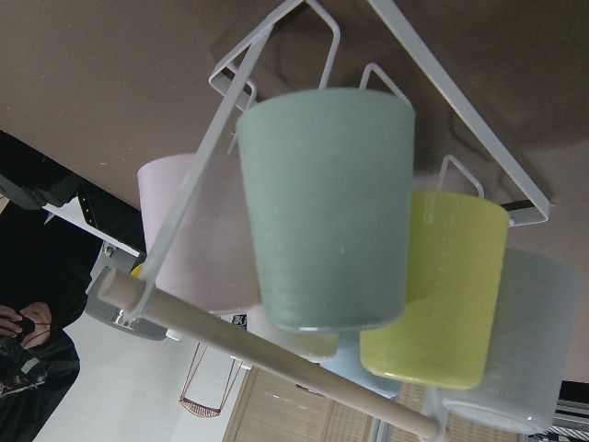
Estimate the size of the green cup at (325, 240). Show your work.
True span ~ 8.4 cm
Opposite edges: (325, 89), (325, 331)
Span in pixels = 331 - 89 = 242 px
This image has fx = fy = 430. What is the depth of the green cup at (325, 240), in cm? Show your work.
Depth = focal length * true span / span in pixels = 430 * 8.4 / 242 = 14.9 cm
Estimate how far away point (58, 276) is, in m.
1.475
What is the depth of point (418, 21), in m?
0.217
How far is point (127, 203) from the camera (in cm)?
59.4
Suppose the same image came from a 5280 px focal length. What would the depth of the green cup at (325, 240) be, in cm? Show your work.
Depth = focal length * true span / span in pixels = 5280 * 8.4 / 242 = 183.3 cm
